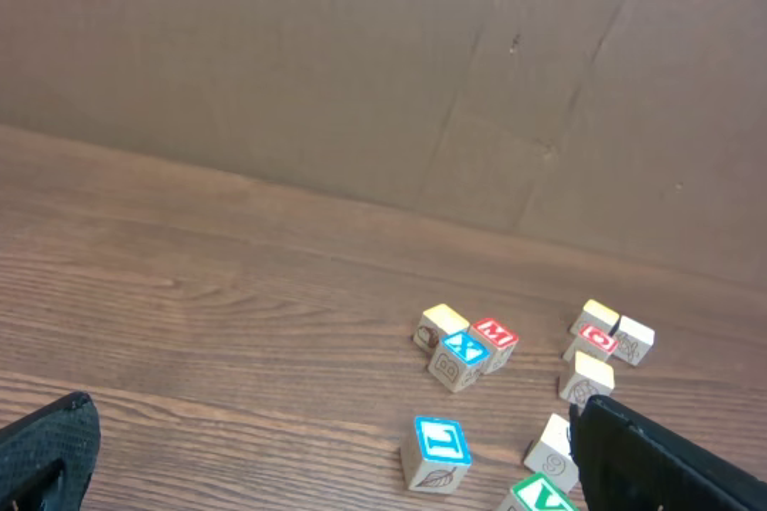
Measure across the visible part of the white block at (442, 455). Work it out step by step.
Actual span ≈ 4.1 cm
Edge pixels: (401, 455), (470, 455)
Span in the image = 470 - 401 = 69 px
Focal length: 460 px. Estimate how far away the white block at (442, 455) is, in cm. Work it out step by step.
Distance from the camera = focal length * actual span / span in the image = 460 * 4.1 / 69 = 27.3 cm
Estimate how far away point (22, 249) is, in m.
0.374
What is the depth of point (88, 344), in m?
0.307
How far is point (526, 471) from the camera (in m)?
0.303
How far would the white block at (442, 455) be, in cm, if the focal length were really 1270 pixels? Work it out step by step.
Distance from the camera = focal length * actual span / span in the image = 1270 * 4.1 / 69 = 75.5 cm
